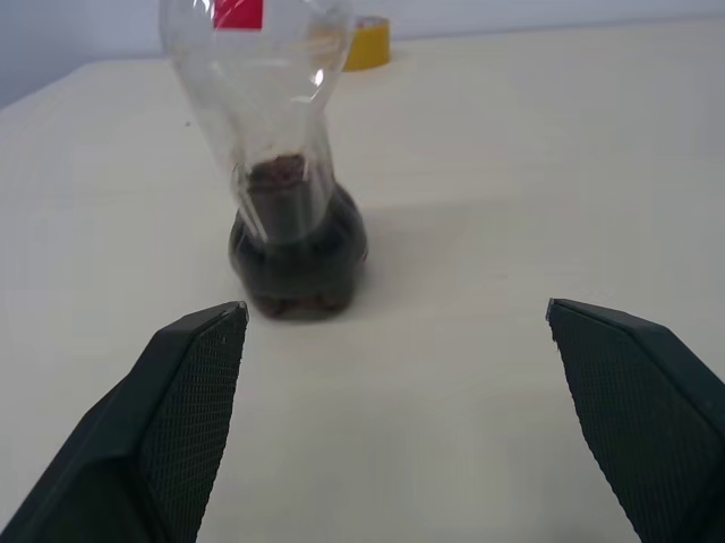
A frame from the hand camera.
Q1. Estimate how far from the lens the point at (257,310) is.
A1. around 18.5 cm

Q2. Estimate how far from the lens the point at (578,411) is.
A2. around 9.0 cm

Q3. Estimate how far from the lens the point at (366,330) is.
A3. around 17.2 cm

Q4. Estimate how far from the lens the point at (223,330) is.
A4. around 8.7 cm

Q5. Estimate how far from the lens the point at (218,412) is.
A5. around 8.2 cm

